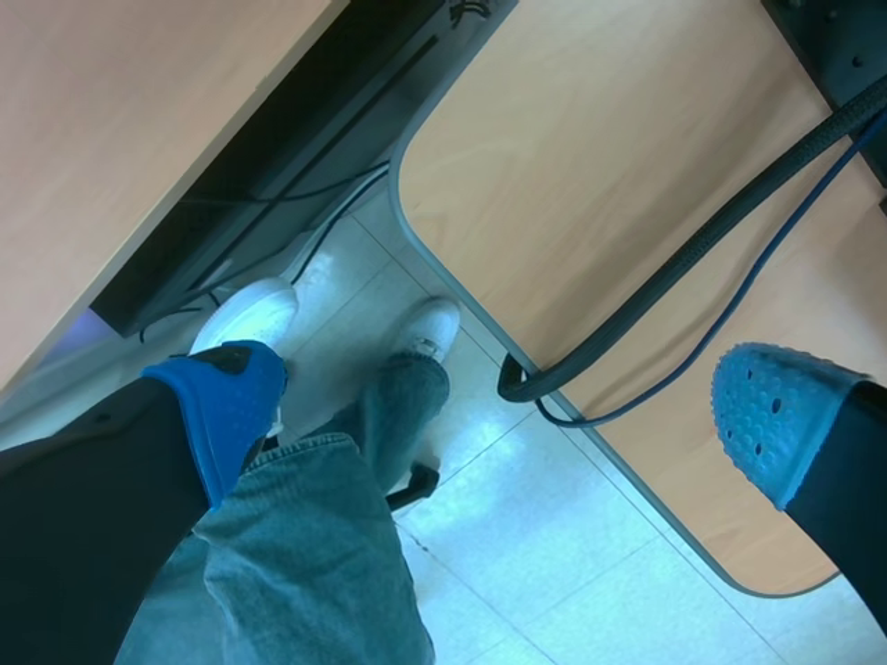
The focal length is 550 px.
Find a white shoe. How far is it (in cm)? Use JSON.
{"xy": [430, 333], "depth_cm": 106.5}
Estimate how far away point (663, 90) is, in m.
0.320
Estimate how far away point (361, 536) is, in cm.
64.2
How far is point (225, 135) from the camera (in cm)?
36.1
